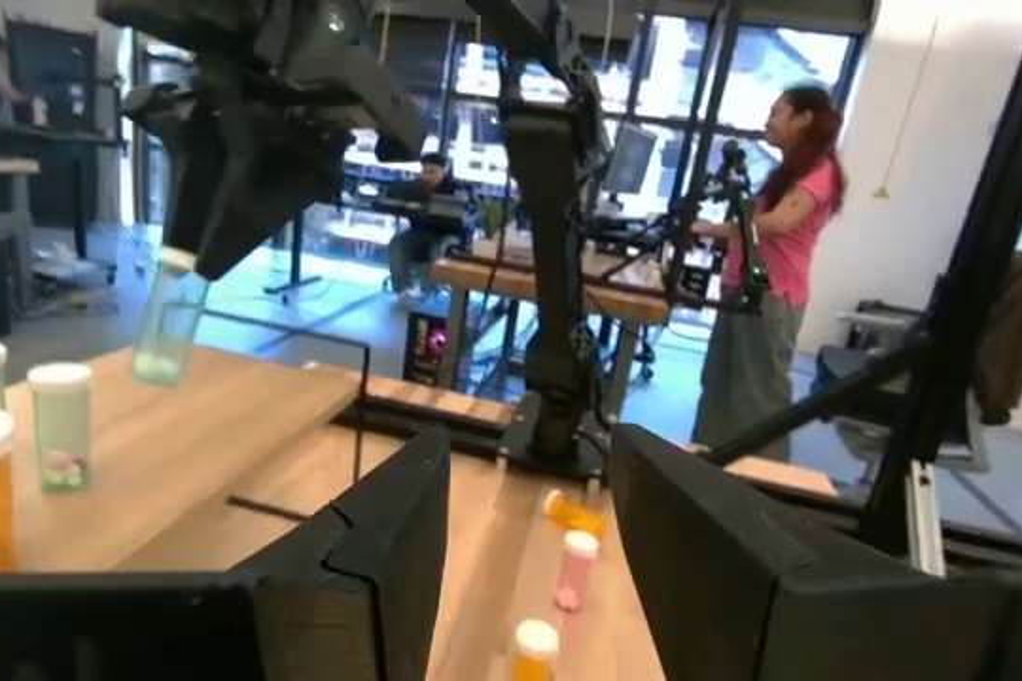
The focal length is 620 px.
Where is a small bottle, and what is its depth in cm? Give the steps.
Pixel: (59, 381)
Endpoints: (59, 364), (59, 490)
Size in the image = 490 - 364 = 126 px
Physical size ≈ 6.5 cm
Depth = focal length × physical size / size in the image = 620 × 6.5 / 126 = 32.0 cm
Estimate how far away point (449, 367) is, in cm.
219.8
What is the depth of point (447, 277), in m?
2.05
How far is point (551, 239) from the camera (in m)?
0.59
